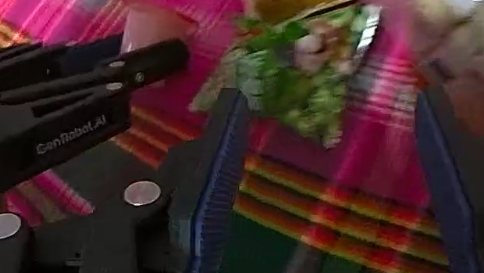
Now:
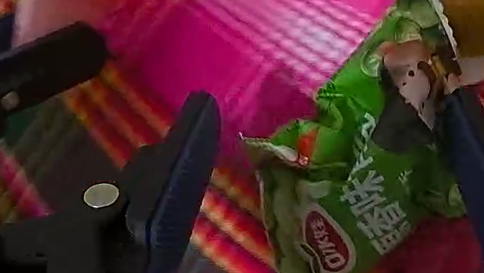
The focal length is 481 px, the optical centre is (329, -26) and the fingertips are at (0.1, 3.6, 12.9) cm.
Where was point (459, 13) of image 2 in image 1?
[263, 3]
